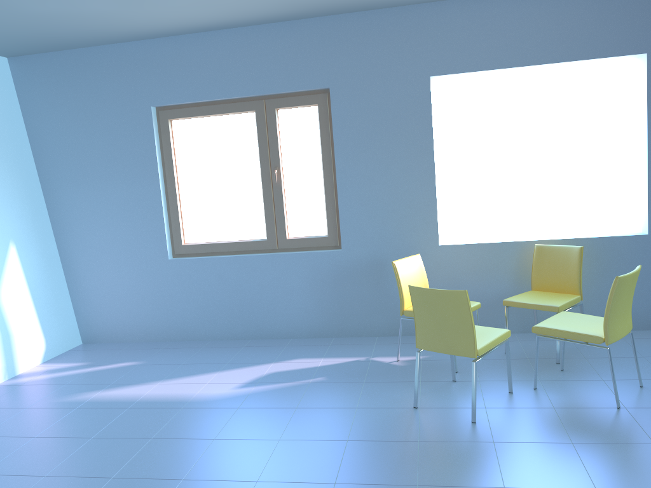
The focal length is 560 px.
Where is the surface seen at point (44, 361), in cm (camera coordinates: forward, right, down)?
(454, -227, 95)

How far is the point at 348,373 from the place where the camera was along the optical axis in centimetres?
374

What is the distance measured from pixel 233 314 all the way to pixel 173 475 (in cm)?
215

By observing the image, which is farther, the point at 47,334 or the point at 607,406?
the point at 47,334

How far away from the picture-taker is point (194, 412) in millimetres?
3321

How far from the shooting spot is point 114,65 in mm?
4590

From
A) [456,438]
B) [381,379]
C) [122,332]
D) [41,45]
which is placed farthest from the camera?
[122,332]

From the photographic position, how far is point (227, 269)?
15.3 feet

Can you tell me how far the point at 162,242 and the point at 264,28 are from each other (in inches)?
75.5

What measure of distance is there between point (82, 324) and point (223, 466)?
2868 mm

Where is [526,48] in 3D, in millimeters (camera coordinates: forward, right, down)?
(4029, 1438, -1397)

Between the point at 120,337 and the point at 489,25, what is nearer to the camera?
the point at 489,25

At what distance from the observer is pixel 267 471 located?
8.48ft

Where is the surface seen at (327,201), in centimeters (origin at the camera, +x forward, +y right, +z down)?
(449, 2, -34)

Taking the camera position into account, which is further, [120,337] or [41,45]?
[120,337]

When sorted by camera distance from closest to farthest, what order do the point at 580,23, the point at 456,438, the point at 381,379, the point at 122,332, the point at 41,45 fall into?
1. the point at 456,438
2. the point at 381,379
3. the point at 580,23
4. the point at 41,45
5. the point at 122,332

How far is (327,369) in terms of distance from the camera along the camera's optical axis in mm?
3860

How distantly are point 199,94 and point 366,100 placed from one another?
134cm

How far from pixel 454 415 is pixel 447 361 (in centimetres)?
83

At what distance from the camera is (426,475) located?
2447 mm

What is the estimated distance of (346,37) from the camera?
4.24 metres

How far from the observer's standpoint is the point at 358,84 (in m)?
4.27

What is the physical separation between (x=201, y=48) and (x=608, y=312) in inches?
136
